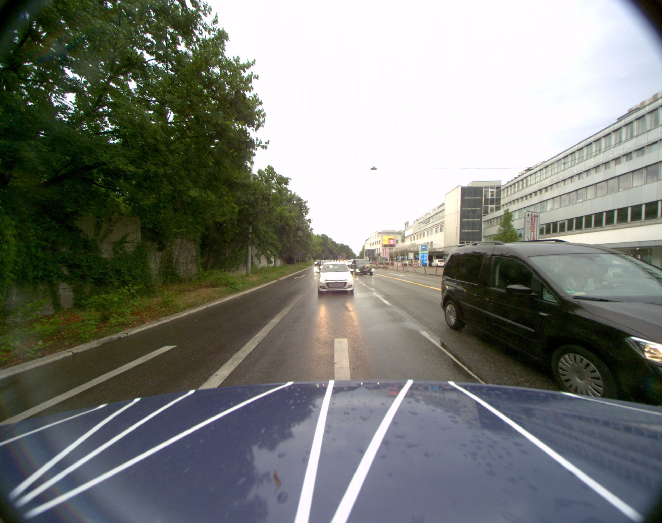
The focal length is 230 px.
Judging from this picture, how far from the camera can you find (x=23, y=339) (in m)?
4.82

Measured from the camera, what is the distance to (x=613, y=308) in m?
2.71

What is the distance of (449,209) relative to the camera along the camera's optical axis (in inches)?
2330

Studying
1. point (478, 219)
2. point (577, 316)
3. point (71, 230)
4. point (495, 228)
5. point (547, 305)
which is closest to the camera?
point (577, 316)

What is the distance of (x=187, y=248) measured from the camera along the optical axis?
13279 millimetres

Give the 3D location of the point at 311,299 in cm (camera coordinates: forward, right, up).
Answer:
(1006, -87, -154)

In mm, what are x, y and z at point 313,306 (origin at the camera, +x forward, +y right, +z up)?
(8486, -698, -1557)

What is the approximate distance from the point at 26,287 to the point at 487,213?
65.1m

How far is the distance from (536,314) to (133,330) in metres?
8.28

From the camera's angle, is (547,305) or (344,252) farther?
(344,252)

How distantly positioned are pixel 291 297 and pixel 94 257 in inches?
275

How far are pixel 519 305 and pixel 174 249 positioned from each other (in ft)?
49.0

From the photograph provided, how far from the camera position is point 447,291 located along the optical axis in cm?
509

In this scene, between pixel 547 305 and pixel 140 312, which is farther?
pixel 140 312

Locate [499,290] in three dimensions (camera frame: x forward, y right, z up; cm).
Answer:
(403, 291, -46)

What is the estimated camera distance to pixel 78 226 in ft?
25.0

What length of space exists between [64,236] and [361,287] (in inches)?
480

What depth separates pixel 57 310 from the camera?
708 centimetres

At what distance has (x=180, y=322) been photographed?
22.9 ft

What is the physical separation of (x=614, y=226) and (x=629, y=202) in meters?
2.65

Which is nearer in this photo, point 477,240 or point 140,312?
point 140,312

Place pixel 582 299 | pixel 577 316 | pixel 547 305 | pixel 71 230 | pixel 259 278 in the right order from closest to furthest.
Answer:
pixel 577 316 < pixel 547 305 < pixel 582 299 < pixel 71 230 < pixel 259 278

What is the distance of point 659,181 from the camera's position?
20956mm
